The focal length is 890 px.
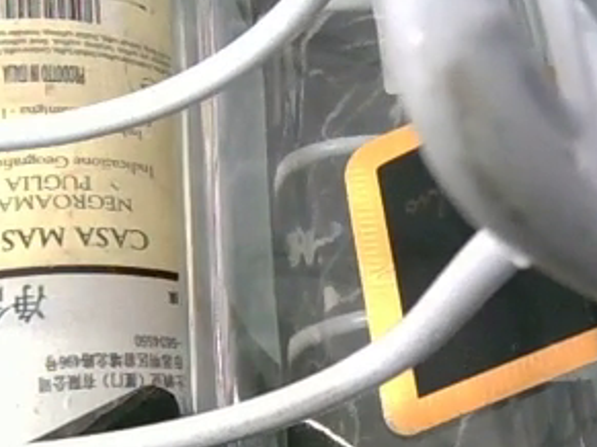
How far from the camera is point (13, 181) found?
0.561ft

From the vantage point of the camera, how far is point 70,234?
0.17 m

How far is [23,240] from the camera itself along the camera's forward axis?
0.17 metres

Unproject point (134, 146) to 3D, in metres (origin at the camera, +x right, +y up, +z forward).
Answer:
(-0.030, 0.014, 0.181)

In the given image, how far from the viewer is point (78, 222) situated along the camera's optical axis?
169 mm

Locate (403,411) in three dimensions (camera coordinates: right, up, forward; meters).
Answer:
(0.013, -0.023, 0.108)

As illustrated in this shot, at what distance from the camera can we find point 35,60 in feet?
0.60

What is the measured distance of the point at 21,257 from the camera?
0.541 feet

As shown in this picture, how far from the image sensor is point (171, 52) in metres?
0.20

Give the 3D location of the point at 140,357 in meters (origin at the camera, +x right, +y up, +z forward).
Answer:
(-0.027, -0.024, 0.162)

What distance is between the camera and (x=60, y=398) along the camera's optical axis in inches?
6.11

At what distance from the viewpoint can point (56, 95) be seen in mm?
180
